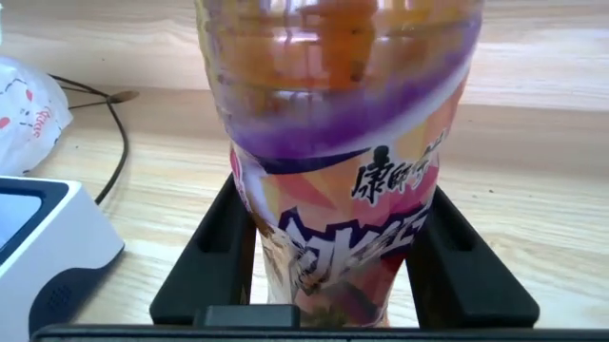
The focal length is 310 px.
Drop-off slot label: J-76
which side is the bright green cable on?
The cable on the left side is black, not green.
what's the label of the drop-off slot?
J-76
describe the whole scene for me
A bottle of amber drink with a purple, orange and pink label is between the black jaws of a gripper. To the left are a white device with a dark panel, a white plastic wrapper with red printing, and a thin black cable. The surfaces behind are light wood grain.
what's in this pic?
A drink bottle with a colorful Chinese label sits between black gripper jaws, with a wood-grain surface behind it.
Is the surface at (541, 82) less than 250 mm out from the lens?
no
